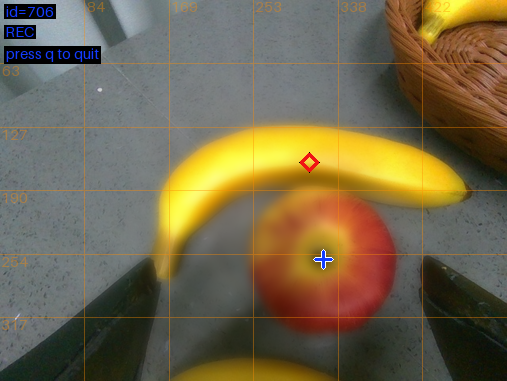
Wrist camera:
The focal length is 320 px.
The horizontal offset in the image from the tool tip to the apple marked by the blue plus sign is 0.020 meters right.
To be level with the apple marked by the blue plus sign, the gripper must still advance 0.022 meters.
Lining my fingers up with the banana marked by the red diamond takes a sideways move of 0.024 meters right.
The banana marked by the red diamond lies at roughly 0.185 meters from the camera.
